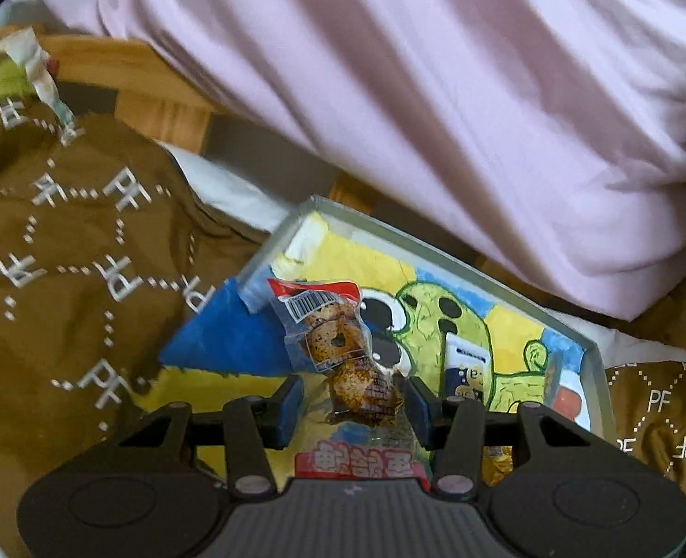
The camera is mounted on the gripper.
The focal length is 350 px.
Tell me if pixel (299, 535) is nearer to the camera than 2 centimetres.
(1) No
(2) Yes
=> (1)
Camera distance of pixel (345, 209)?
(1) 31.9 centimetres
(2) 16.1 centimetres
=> (1)
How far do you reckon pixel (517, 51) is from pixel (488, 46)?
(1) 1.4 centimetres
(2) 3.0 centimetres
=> (2)
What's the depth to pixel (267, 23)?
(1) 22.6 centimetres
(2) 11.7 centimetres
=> (1)
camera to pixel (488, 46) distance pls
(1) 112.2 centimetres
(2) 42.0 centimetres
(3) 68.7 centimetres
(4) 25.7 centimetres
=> (4)
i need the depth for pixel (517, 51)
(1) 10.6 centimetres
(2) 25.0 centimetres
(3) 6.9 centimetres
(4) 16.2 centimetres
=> (2)
